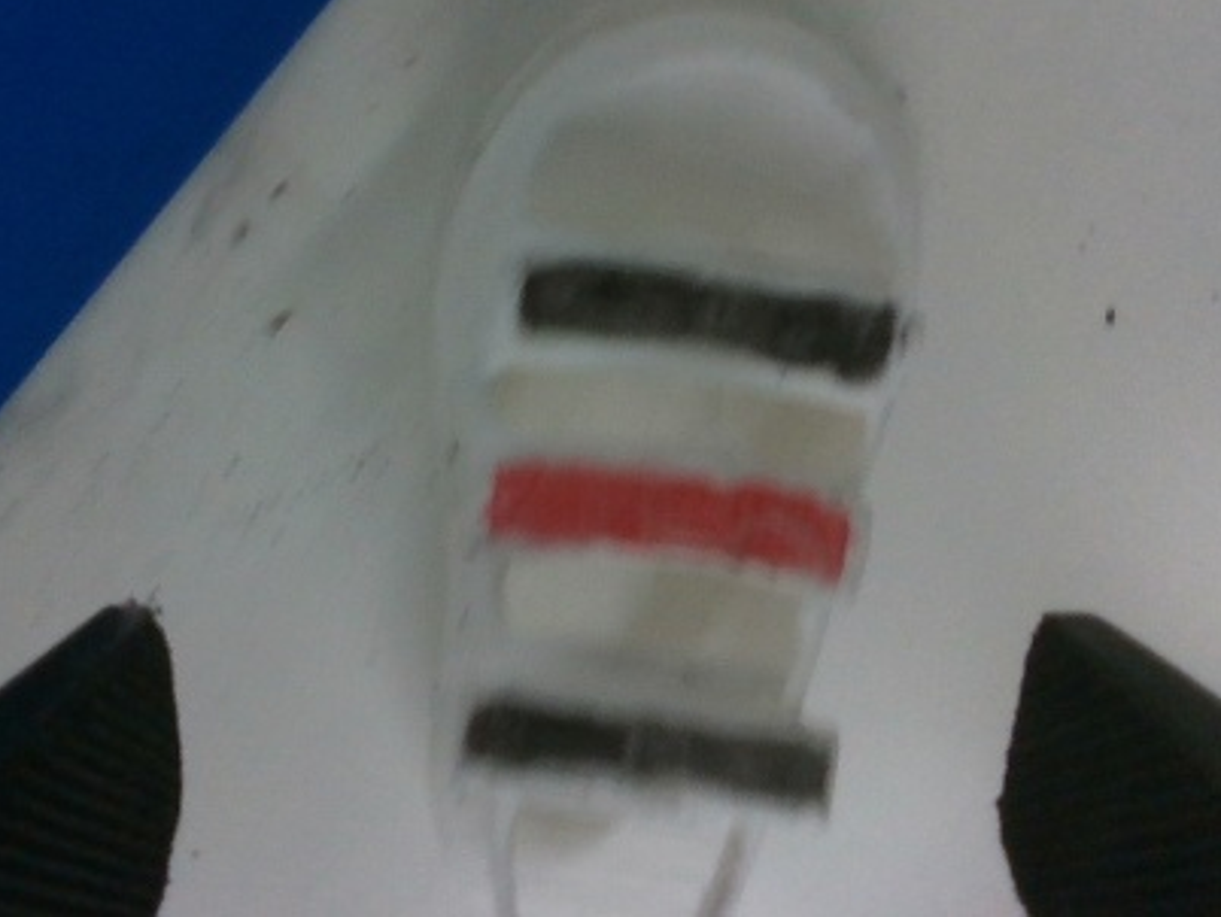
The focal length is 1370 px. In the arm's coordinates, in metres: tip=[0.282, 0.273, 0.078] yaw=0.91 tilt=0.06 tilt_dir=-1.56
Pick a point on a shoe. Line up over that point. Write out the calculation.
Shoe: pixel (669, 475)
Going straight down, the gripper lands at: (588, 549)
Offset right in the image ≈ 0.009 m
Offset up in the image ≈ 0.008 m
Image right, in the arm's axes = (cos(yaw), sin(yaw)) = (cos(0.91), sin(0.91)) = (0.614, 0.790)
Image up, in the arm's axes = (-sin(yaw), cos(yaw)) = (-0.790, 0.614)
Move = offset right × image right + offset up × image up = 0.009 × (0.614, 0.790) + 0.008 × (-0.790, 0.614) = (-0.001, 0.012) m
Target = tip + move = (0.282, 0.273) + (-0.001, 0.012) = (0.281, 0.285) m
Length of the move = √((-0.001)² + 0.012²) = 0.012 m
Already lined up (within 0.02 m)? 0.012 < 0.02, so yes
